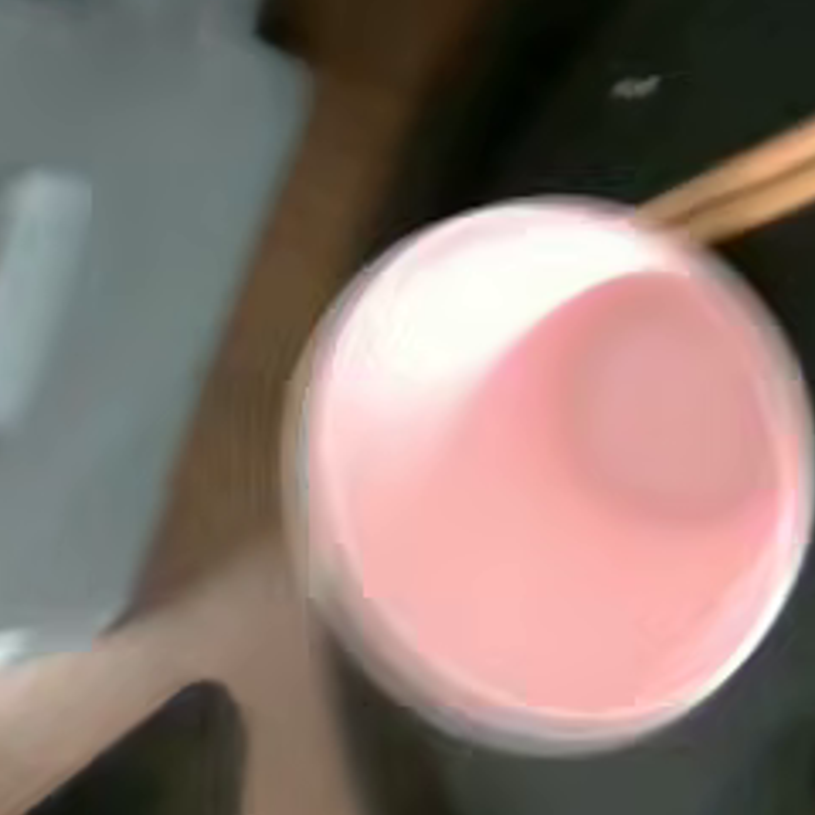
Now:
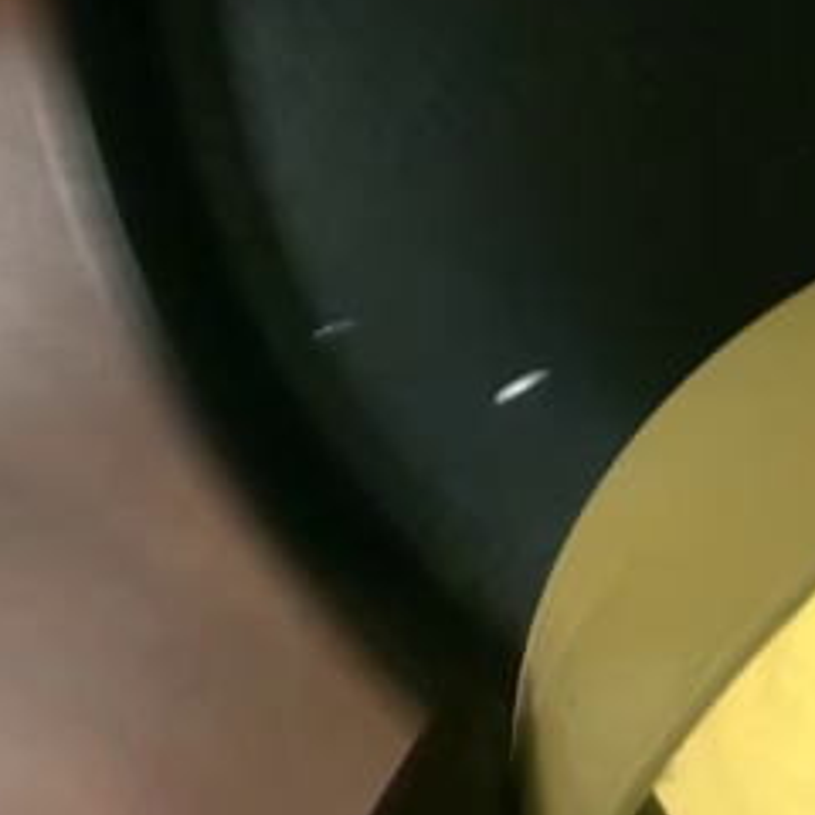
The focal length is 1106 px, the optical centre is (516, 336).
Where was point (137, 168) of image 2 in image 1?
[372, 728]
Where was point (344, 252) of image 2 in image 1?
[532, 792]
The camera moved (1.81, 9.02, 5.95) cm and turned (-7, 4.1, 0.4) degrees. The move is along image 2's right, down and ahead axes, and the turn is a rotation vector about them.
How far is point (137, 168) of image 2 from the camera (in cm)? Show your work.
In image 1: (372, 728)
Lens distortion: small
With the camera's turn undone = (372, 728) rotated by (7, -4.1, -0.4) degrees = (299, 586)
Shift in y = 586 - 168 = 418 px
Pixels from centre = 586 - 336 = 250 px
Depth = (focal length * move down - pixels from centre * move ahead) / shift = (1106 * 9.02 - 250 * 5.95) / 418 = (9976.12 - 1487.5) / 418 = 8488.62 / 418 = 20.3 cm
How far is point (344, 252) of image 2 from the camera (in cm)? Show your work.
In image 1: (532, 792)
Lens distortion: small
With the camera's turn undone = (532, 792) rotated by (7, -4.1, -0.4) degrees = (456, 641)
Shift in y = 641 - 252 = 389 px
Pixels from centre = 641 - 336 = 305 px
Depth = (focal length * move down - pixels from centre * move ahead) / shift = (1106 * 9.02 - 305 * 5.95) / 389 = (9976.12 - 1814.75) / 389 = 8161.37 / 389 = 21.0 cm
